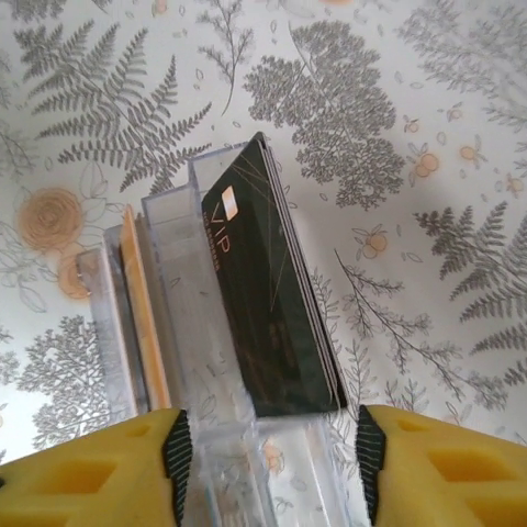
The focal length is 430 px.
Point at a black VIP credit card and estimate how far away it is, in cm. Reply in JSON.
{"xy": [283, 346], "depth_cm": 13.6}
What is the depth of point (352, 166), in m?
0.26
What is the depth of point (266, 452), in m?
0.22
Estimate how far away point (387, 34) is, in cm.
27.7
